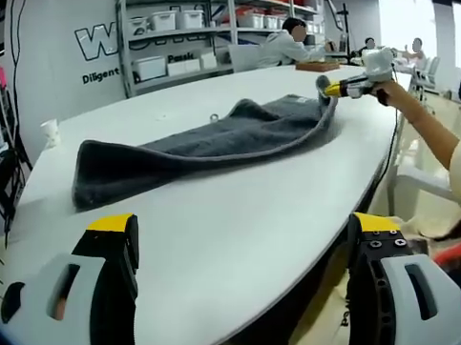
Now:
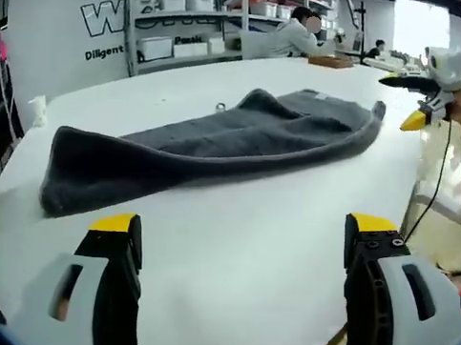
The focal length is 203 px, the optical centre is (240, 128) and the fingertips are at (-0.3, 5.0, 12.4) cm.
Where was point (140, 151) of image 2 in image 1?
[150, 155]
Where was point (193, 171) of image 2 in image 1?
[191, 167]
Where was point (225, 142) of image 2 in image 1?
[218, 142]
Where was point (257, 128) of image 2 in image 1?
[243, 129]
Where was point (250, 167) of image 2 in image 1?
[238, 162]
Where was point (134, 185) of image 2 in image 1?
[148, 180]
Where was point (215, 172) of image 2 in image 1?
[210, 167]
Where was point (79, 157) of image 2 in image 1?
[103, 163]
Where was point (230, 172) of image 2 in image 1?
[222, 166]
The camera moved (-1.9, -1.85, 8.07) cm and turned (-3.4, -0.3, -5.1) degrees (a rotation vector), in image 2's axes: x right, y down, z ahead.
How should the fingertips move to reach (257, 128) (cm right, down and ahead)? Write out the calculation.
Same point in image 1: (243, 129)
Lens distortion: too large to triangulate
Depth ≈ 32.1 cm
Right of the camera = (x - centre x) * depth / focal length = (257 - 240) * 32.1 / 203 = 2.7 cm
Down from the camera = (y - centre y) * depth / focal length = (128 - 128) * 32.1 / 203 = 0.0 cm
From the fingertips = (right, down, depth) - fingertips = (2.7, 0.0, 32.1) - (-0.3, 5.0, 12.4) = (3.0, -5.0, 19.7) cm
Between the fingers? no
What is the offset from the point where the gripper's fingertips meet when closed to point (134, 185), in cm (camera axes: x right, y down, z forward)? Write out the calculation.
Same point in image 1: (148, 180)
Lens distortion: too large to triangulate
Depth ≈ 22.0 cm
Right of the camera ≈ -13.2 cm
Down from the camera ≈ 7.1 cm
From the fingertips = (right, down, depth) - fingertips = (-13.2, 7.1, 22.0) - (-0.3, 5.0, 12.4) = (-12.9, 2.1, 9.6) cm
Between the fingers? no
